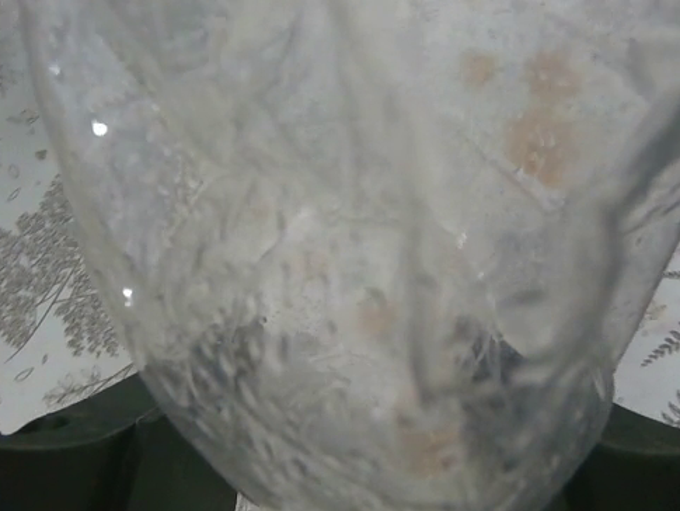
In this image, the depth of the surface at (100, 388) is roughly 25.1 cm.
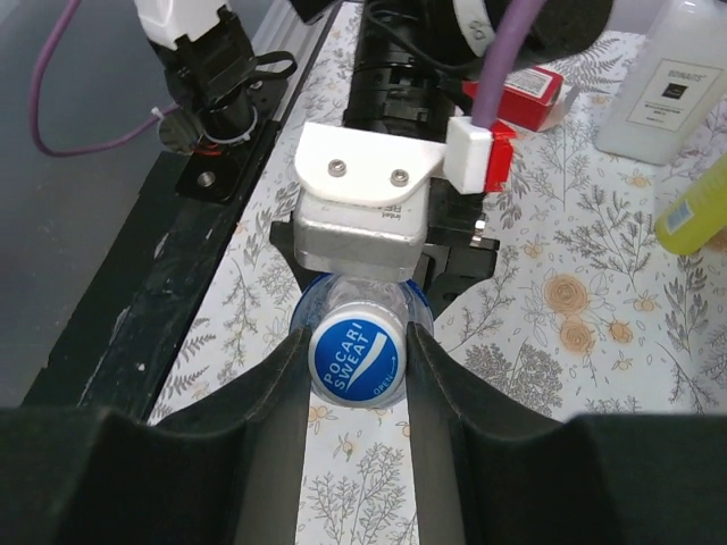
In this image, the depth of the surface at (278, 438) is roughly 8.8 cm.
